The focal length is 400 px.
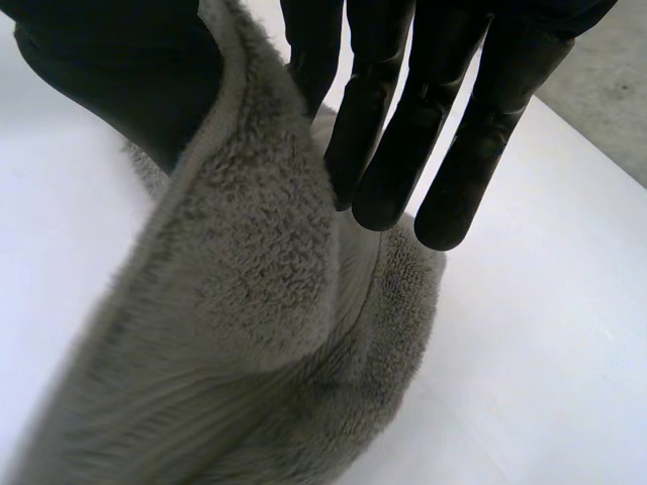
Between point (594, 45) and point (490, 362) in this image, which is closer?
point (490, 362)

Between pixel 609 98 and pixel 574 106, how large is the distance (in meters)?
0.04

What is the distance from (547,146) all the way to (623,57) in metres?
0.16

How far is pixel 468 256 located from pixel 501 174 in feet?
0.45

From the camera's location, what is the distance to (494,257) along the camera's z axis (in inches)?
16.64

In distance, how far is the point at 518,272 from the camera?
0.42 m

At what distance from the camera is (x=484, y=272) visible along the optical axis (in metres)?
0.41

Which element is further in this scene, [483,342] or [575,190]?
[575,190]

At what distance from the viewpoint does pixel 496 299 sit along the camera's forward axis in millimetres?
398

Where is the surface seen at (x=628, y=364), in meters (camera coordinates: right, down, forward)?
(0.312, 0.127, 0.399)

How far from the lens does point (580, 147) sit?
57.0cm

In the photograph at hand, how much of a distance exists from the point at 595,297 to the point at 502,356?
6.09 inches

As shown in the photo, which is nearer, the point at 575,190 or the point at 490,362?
the point at 490,362

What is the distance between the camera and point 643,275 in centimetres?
47.1

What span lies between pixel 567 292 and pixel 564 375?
9.6 cm

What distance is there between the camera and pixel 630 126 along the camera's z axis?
56.0 cm

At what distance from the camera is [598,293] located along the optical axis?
0.44m

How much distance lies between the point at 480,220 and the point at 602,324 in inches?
6.50

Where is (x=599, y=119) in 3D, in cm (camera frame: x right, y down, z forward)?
(41.3, -17.6, 58.2)

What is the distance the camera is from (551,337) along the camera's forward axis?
391 mm

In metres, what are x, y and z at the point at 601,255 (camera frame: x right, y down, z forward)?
(0.334, 0.019, 0.469)
